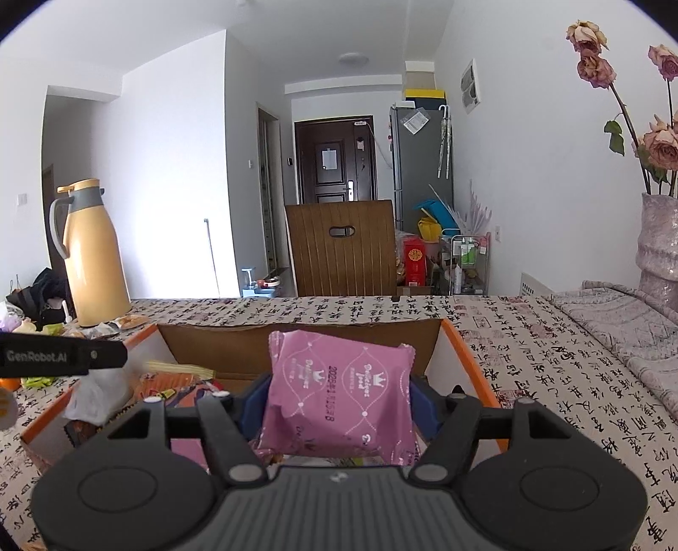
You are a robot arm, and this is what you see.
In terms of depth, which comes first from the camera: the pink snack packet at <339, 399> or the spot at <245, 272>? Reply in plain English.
The pink snack packet at <339, 399> is closer to the camera.
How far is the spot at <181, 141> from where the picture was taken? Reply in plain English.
Roughly 235 centimetres from the viewpoint.
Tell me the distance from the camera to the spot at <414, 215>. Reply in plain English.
Somewhere near 281 centimetres.
